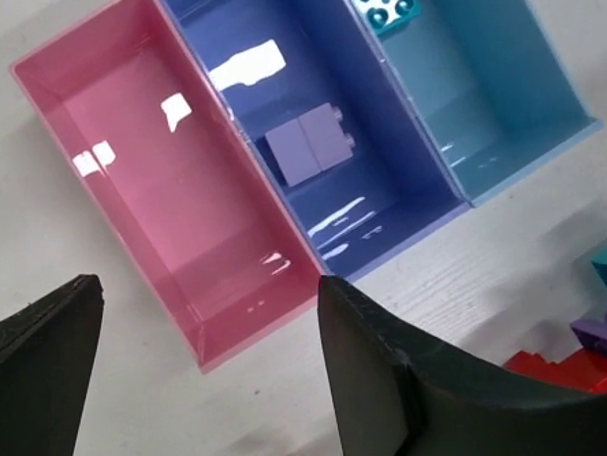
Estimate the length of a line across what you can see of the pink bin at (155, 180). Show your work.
True size ≈ 16.4 cm
Edge pixels: (78, 25), (268, 331)
Size in the image = √((268 - 78)² + (331 - 25)²) = 360 px
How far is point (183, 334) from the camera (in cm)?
24.9
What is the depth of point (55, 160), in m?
0.311
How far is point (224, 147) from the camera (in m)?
0.309
